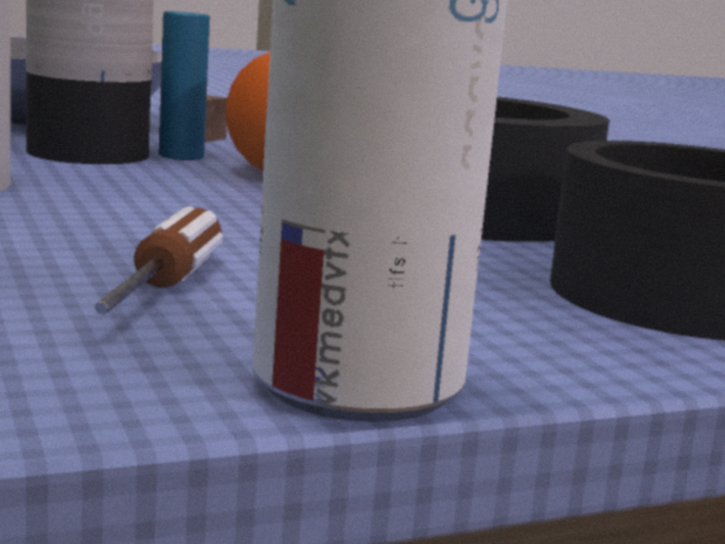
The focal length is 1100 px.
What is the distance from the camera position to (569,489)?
0.903ft

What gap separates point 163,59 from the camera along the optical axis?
22.05 inches

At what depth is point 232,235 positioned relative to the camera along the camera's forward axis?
16.58 inches

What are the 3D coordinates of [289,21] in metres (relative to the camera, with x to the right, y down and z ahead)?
(-0.016, -0.054, 0.238)

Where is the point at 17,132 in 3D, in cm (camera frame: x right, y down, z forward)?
(-18.9, -7.7, 61.1)

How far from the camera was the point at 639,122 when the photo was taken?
0.929 m

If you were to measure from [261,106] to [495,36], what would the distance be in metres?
0.283

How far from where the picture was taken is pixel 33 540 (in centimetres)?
22.5

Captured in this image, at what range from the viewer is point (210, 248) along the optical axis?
36.4cm

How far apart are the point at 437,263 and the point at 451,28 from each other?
5.2cm

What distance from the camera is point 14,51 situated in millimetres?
718

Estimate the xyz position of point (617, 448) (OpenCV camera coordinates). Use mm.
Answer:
(65, 45, 278)

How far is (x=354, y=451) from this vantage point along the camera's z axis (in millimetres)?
248

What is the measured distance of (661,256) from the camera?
33.8cm
